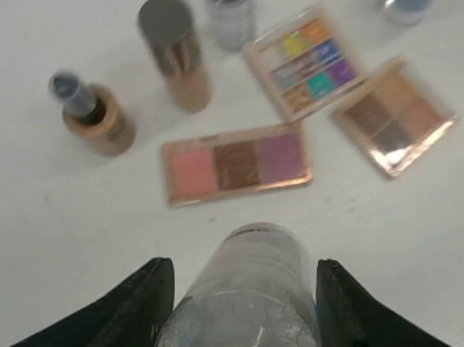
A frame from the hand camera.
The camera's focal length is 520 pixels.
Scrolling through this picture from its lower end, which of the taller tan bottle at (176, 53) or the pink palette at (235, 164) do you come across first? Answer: the pink palette
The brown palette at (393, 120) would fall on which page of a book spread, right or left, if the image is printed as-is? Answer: right
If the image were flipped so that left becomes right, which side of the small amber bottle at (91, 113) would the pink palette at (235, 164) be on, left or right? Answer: left
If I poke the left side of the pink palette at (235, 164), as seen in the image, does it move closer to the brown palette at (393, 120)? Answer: yes
